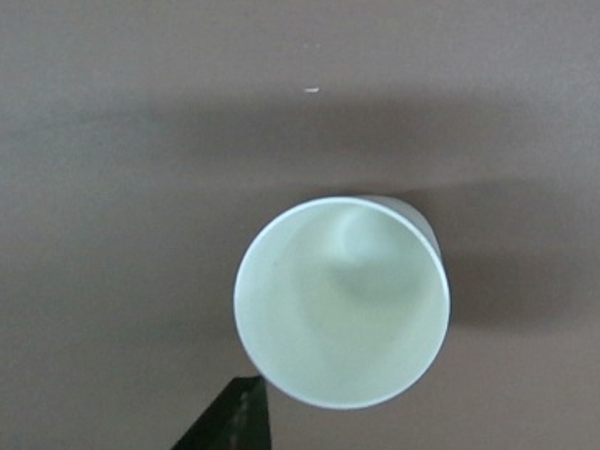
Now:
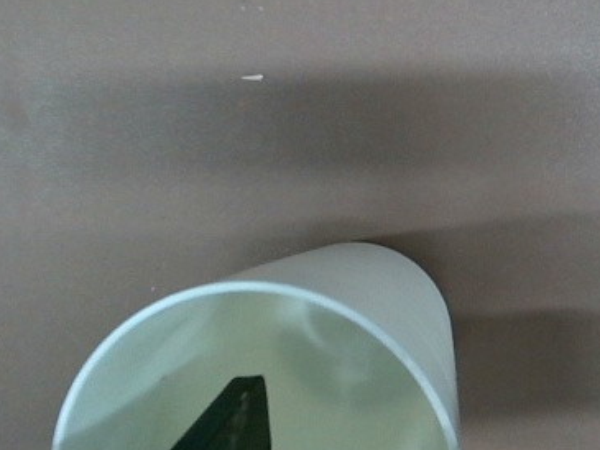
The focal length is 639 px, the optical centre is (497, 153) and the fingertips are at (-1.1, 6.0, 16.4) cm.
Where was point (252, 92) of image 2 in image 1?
[311, 100]
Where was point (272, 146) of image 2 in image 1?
[322, 135]
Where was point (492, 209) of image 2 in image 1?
[465, 175]
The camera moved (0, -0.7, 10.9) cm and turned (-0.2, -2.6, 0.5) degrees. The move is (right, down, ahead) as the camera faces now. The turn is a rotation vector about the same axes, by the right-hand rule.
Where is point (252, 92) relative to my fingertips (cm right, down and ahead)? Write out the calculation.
Match in image 1: (311, 100)
Lens distortion: small
Without the rotation = (311, 100) rotated by (0.2, 2.6, -0.5) degrees = (342, 100)
Parallax in x = 342 − 252 = 90 px
Pixels from centre = 342 − 497 = -155 px
Depth = (focal length × move right − pixels from centre × move ahead) / parallax = (639 × 0 − (-155) × 10.9) / 90 = (0 − (-1689.5)) / 90 = 1689.5 / 90 = 18.8 cm
Right of the camera = (x − centre x) × depth / focal length = (252 − 497) × 18.8 / 639 = -7.2 cm
Down from the camera = (y − centre y) × depth / focal length = (92 − 153) × 18.8 / 639 = -1.8 cm
From the fingertips = (right, down, depth) − fingertips = (-7.2, -1.8, 18.8) − (-1.1, 6.0, 16.4) = (-6.1, -7.8, 2.4) cm
Between the fingers? no
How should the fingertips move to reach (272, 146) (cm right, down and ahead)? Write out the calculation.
Match in image 1: (322, 135)
Lens distortion: small
Without the rotation = (322, 135) rotated by (0.2, 2.6, -0.5) degrees = (353, 134)
Parallax in x = 353 − 272 = 81 px
Pixels from centre = 353 − 497 = -144 px
Depth = (focal length × move right − pixels from centre × move ahead) / parallax = (639 × 0 − (-144) × 10.9) / 81 = (0 − (-1569.6)) / 81 = 1569.6 / 81 = 19.4 cm
Right of the camera = (x − centre x) × depth / focal length = (272 − 497) × 19.4 / 639 = -6.8 cm
Down from the camera = (y − centre y) × depth / focal length = (146 − 153) × 19.4 / 639 = -0.2 cm
From the fingertips = (right, down, depth) − fingertips = (-6.8, -0.2, 19.4) − (-1.1, 6.0, 16.4) = (-5.7, -6.2, 3.0) cm
Between the fingers? no
